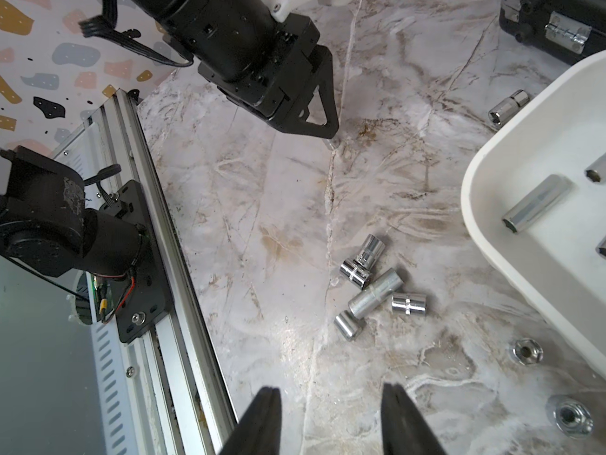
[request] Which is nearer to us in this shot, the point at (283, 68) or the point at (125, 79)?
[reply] point at (283, 68)
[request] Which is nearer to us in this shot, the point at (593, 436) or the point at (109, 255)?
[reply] point at (593, 436)
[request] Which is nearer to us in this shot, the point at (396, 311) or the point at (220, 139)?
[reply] point at (396, 311)
